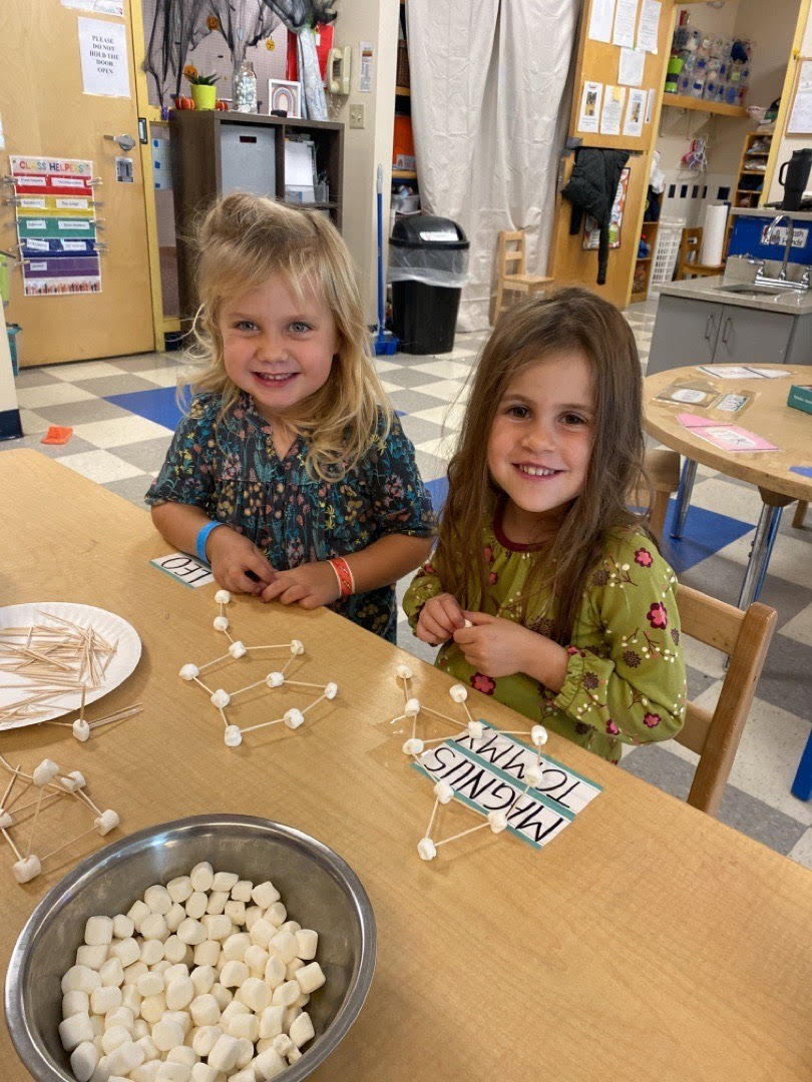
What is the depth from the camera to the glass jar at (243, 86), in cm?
434.4
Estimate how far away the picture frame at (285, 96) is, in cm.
458.6
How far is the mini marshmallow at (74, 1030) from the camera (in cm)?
44.9
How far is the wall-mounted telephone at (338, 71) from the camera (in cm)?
488.3
